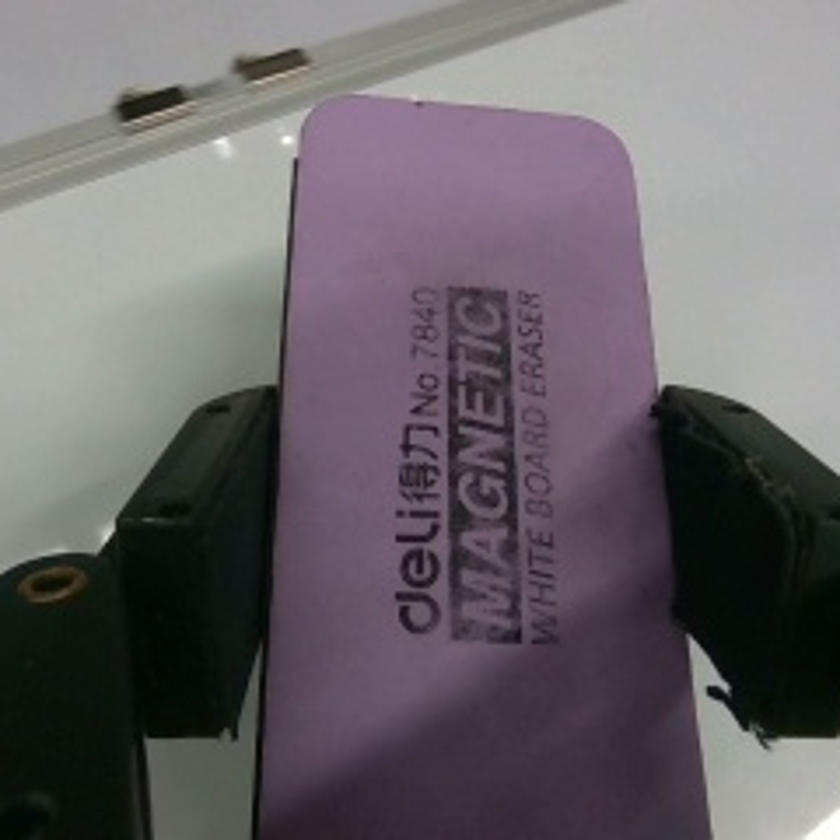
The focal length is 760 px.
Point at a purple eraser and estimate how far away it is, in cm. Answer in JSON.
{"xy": [481, 705], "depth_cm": 7.8}
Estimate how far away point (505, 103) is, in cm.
20.8
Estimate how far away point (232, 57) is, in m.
0.21
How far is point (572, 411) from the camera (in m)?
0.09
